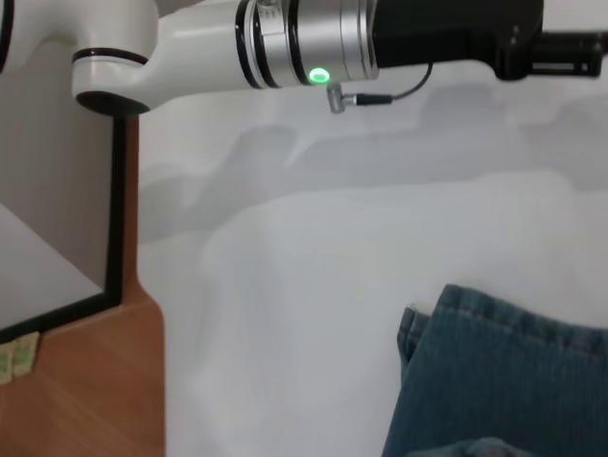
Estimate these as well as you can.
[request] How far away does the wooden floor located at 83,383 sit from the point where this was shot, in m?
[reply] 1.27 m
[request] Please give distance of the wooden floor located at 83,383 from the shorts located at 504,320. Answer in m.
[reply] 1.14 m
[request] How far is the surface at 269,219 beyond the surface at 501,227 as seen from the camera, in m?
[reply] 0.07 m
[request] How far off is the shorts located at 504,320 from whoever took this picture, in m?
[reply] 0.34 m
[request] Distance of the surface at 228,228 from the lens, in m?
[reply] 0.48 m
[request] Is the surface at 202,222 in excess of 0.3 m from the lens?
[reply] yep
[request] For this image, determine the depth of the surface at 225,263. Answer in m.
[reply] 0.45 m
